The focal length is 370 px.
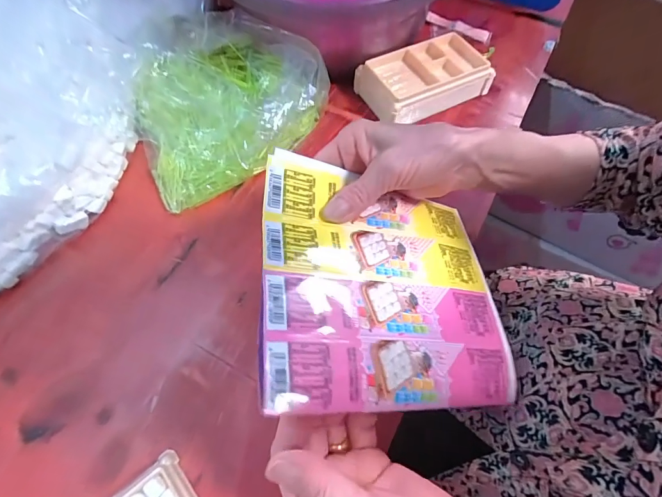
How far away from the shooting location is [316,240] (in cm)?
23.9

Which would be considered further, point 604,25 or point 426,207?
point 604,25

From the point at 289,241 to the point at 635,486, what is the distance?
0.850 feet

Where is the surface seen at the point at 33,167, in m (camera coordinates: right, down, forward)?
(-0.255, -0.070, 0.315)

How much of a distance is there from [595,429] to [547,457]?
0.04 meters

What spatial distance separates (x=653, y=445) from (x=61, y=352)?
41.5 cm

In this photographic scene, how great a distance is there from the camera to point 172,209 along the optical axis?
1.159ft

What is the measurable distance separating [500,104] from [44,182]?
48.3cm

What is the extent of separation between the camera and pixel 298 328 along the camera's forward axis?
0.652 feet

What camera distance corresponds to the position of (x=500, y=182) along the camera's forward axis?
279mm

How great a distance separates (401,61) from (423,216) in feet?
0.76

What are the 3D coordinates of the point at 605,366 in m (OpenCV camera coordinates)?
(0.224, 0.096, 0.299)

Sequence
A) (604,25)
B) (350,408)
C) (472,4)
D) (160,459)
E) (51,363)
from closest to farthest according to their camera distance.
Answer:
(350,408)
(160,459)
(51,363)
(472,4)
(604,25)

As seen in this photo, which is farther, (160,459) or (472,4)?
(472,4)

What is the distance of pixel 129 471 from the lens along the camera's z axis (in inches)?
10.24

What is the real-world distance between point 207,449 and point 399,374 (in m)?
0.16

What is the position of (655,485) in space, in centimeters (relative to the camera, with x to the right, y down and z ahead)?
(18.6, 13.6, 21.1)

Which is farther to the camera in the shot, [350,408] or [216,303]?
[216,303]

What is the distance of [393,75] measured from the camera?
414mm

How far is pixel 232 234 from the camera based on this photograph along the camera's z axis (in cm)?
34.9

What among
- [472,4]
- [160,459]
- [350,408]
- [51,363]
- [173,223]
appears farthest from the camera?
[472,4]

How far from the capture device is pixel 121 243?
34.1 cm

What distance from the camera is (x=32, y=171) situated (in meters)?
0.31
